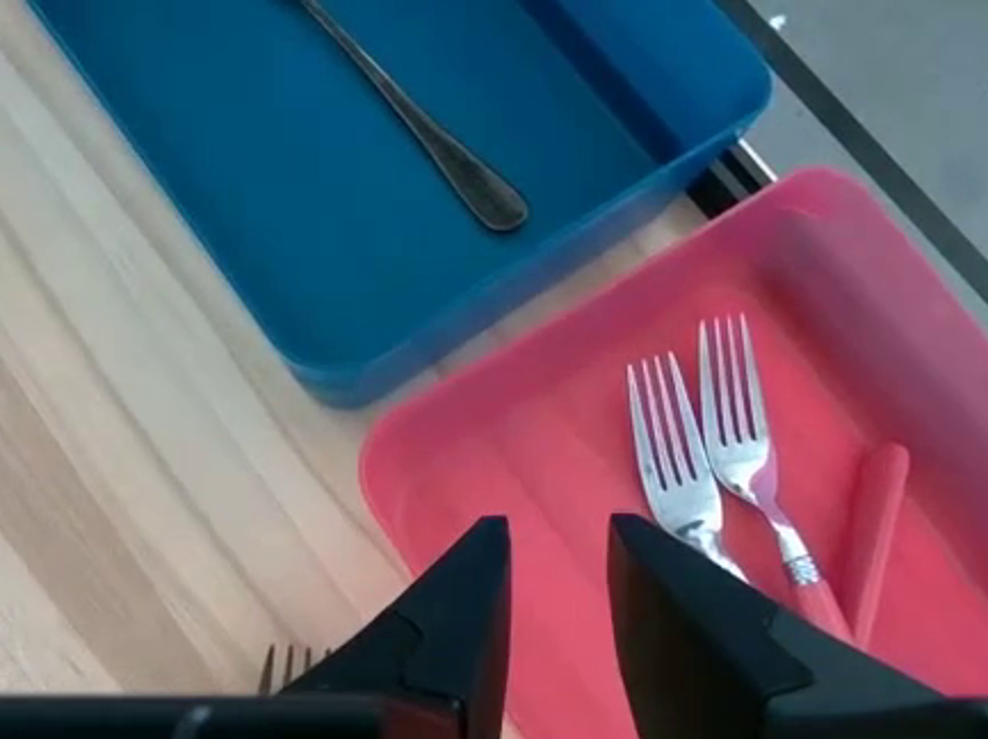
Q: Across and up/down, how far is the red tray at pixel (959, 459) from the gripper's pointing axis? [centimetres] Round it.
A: right 15 cm; down 5 cm
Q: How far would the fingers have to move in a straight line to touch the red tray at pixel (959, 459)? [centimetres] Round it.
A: 21 cm
